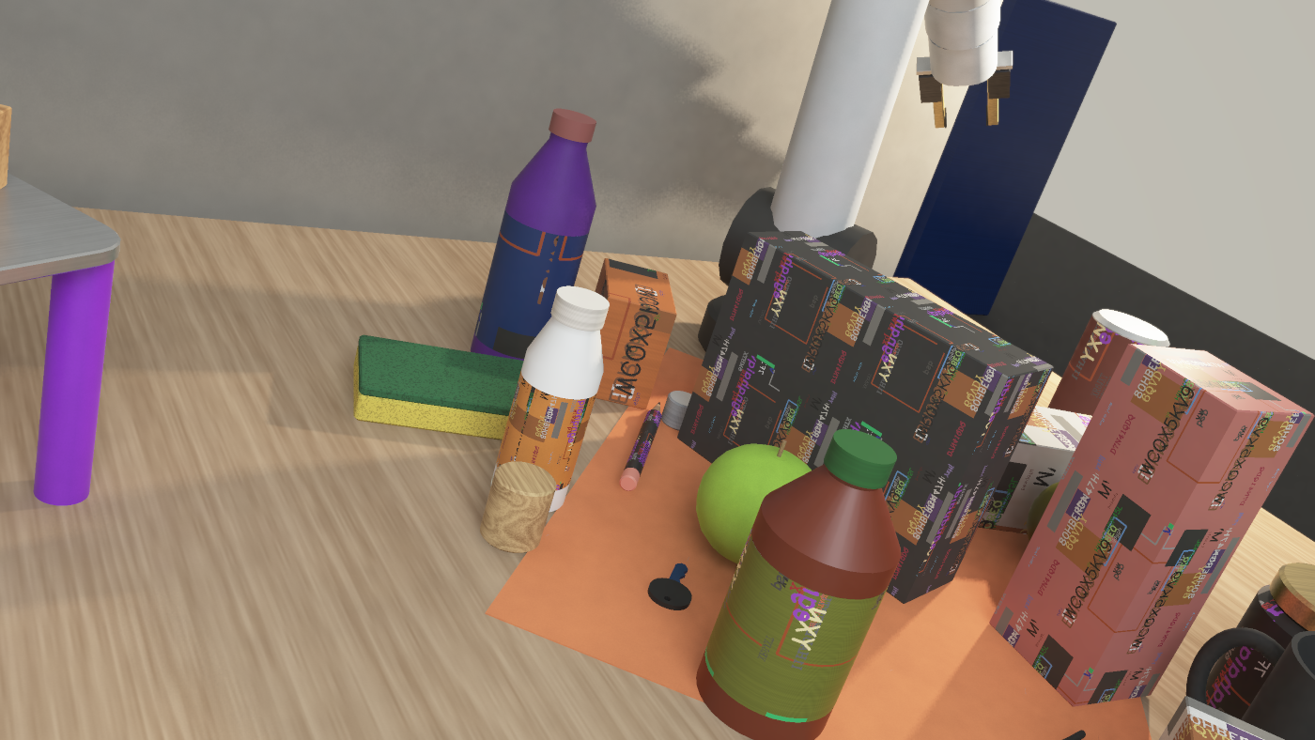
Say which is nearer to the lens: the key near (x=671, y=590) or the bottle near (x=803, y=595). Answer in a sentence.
Depth-wise, of the key near (x=671, y=590) and the bottle near (x=803, y=595), the nearer is the bottle.
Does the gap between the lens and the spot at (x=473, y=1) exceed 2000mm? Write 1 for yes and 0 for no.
0
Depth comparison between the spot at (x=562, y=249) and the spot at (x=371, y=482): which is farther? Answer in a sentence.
Between the spot at (x=562, y=249) and the spot at (x=371, y=482), the object deeper in the scene is the spot at (x=562, y=249).
